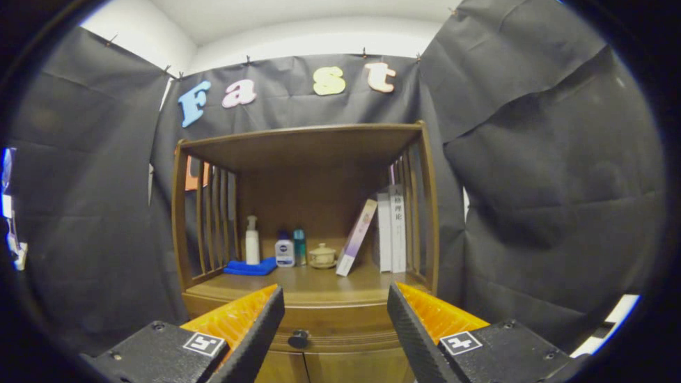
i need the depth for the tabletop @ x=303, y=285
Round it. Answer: 50 cm
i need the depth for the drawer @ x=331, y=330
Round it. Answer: 36 cm
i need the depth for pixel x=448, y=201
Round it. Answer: 102 cm
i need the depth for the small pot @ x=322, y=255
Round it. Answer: 66 cm
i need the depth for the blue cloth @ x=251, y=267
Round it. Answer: 58 cm
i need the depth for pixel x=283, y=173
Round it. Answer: 76 cm
